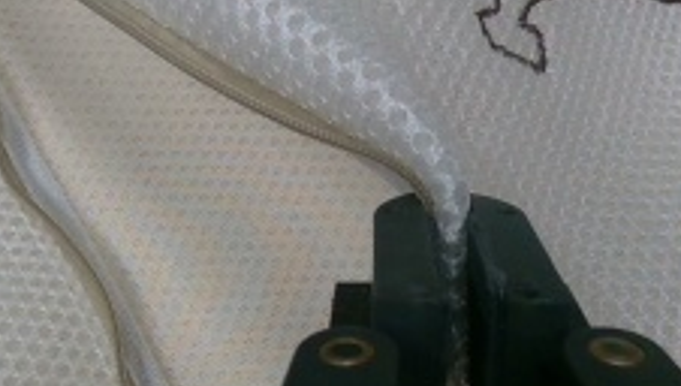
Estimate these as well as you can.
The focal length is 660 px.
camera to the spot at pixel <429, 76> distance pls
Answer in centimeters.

16.6

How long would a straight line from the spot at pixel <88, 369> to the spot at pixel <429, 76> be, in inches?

4.2

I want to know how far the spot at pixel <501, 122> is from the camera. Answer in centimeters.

16.9

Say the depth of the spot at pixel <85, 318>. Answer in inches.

6.3

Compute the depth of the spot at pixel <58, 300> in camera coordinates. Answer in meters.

0.160

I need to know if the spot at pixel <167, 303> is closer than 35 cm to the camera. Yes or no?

Yes.

